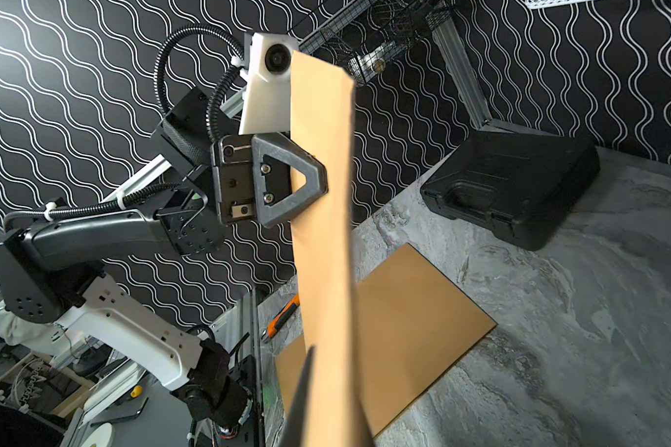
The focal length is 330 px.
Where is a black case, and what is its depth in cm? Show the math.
Position in the image: (511, 181)
Endpoints: (453, 151), (575, 200)
Size in pixels = sqrt((575 - 453)^2 + (200 - 151)^2) = 131 px
Real size ≈ 22.7 cm
Depth = focal length * real size / size in pixels = 330 * 22.7 / 131 = 57.2 cm
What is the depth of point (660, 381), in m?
0.326
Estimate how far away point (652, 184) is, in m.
0.472
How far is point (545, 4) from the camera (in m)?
0.364
